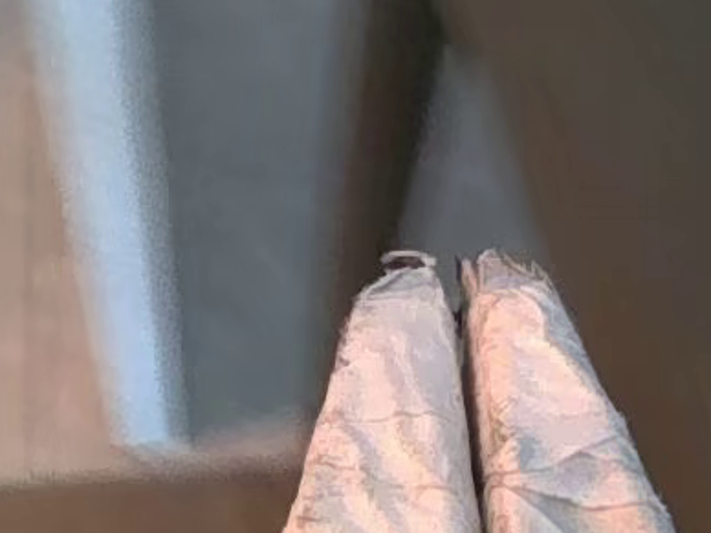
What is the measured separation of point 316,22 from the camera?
47.36 inches

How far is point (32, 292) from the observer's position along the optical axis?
0.974 m

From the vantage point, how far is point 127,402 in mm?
835

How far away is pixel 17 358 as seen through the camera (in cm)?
93.1

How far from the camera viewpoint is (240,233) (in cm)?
103.3

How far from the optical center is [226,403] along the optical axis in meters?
0.917

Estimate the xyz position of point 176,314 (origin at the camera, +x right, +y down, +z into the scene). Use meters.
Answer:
(-0.144, 0.039, 0.965)

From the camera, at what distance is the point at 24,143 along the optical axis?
107.7 cm

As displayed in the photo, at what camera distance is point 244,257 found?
1.016 metres

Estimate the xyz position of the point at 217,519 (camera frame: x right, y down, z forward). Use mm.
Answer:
(-100, 184, 857)

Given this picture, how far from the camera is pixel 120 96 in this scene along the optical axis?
612 mm
